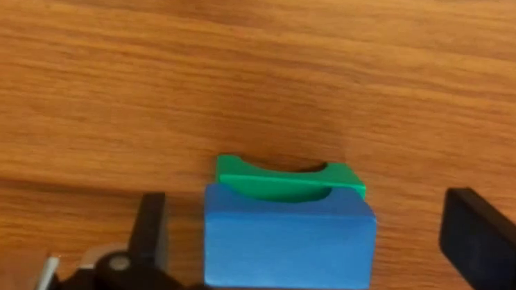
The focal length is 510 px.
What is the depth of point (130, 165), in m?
0.246
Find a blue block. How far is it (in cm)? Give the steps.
Position in the image: (289, 248)
Opposite edges: (204, 234), (373, 239)
Span in pixels = √((373 − 204)² + (239 − 234)²) = 169 px
Real span ≈ 6.5 cm
Depth = focal length × real span / span in pixels = 510 × 6.5 / 169 = 19.6 cm
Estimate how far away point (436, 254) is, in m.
0.265
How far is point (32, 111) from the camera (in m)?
0.236
